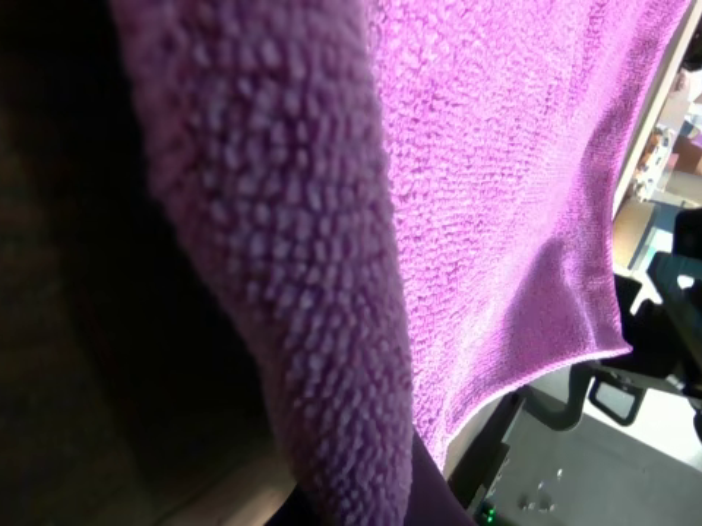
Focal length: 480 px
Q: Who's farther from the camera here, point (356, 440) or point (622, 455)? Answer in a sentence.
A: Point (622, 455) is deeper.
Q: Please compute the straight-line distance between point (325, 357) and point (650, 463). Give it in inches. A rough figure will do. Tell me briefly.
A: 144 inches or so.
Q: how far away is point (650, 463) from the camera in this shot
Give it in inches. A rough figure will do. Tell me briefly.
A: 115 inches.
